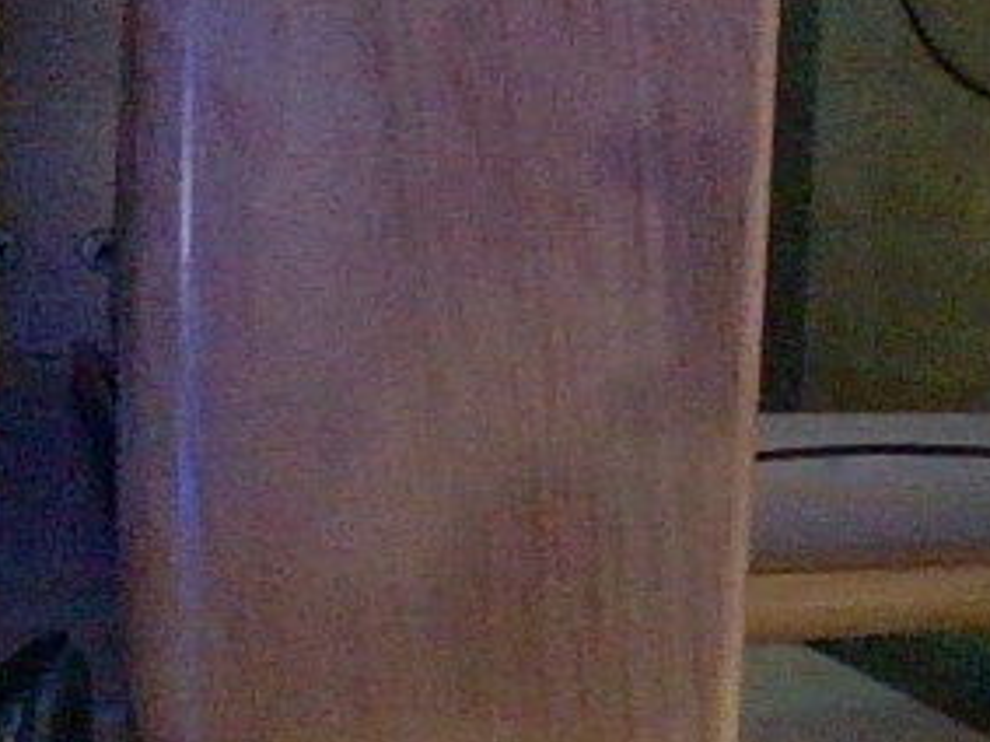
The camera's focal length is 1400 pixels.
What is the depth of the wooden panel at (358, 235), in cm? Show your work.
True span ≈ 4.2 cm
Opposite edges: (128, 228), (764, 250)
Span in pixels = sqrt((764 - 128)^2 + (250 - 228)^2) = 636 px
Distance from the camera = focal length * true span / span in pixels = 1400 * 4.2 / 636 = 9.2 cm
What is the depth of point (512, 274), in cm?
9.2
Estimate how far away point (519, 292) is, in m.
0.092
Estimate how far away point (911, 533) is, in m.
0.771
